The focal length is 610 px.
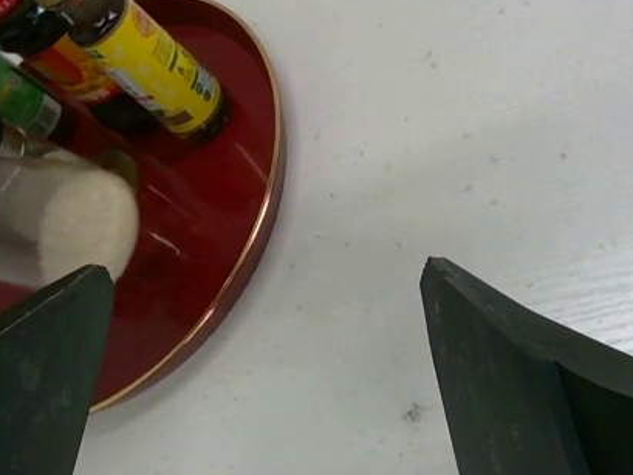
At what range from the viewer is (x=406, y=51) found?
0.35m

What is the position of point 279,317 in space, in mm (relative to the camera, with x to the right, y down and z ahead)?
(-20, 41, 319)

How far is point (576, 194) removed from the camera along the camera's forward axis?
0.28 metres

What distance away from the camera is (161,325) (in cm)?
34.0

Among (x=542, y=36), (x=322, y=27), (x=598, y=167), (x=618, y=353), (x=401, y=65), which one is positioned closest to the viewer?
(x=618, y=353)

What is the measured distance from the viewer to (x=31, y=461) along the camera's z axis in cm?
10.2

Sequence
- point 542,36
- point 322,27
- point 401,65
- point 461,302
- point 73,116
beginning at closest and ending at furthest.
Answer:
point 461,302 < point 542,36 < point 401,65 < point 322,27 < point 73,116

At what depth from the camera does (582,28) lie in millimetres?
307

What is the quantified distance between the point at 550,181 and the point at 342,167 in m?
0.11

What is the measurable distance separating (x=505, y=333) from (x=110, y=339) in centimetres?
29.7

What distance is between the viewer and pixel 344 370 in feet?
0.97

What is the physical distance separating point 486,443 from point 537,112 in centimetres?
23.1

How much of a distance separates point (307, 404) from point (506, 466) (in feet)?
0.68

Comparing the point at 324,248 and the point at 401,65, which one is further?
the point at 401,65

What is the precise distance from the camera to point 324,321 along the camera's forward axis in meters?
0.31

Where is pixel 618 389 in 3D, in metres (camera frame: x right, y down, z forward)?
(0.035, 0.017, 0.073)

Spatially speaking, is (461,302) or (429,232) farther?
(429,232)

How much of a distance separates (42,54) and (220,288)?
0.17 metres

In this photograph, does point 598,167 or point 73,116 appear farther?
point 73,116

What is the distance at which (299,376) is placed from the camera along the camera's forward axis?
303mm

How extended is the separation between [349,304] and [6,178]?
0.545 ft

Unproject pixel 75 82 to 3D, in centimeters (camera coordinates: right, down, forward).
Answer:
(-14.5, -9.3, 35.2)

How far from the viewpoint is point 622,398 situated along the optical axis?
0.223ft
